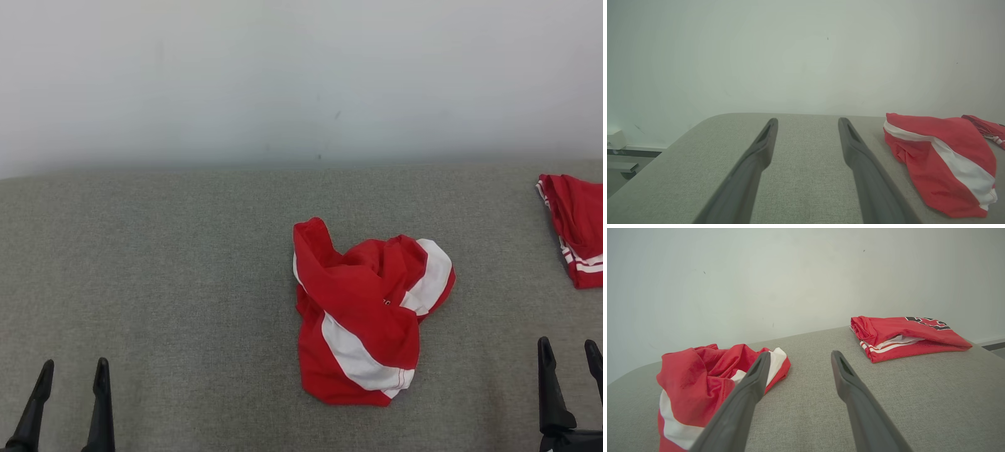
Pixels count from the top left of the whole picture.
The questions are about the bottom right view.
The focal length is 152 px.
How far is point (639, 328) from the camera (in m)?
0.638
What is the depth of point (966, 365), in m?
0.243
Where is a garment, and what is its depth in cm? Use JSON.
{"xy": [698, 380], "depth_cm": 19.3}
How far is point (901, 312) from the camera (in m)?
0.603
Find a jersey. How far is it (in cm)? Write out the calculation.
Pixel: (905, 335)
Opposite edges: (858, 339), (967, 342)
Size in pixels = √((967 - 858)² + (342 - 339)²) = 109 px
True size ≈ 20.3 cm
Distance from the camera = focal length × true size / size in pixels = 152 × 20.3 / 109 = 28.3 cm
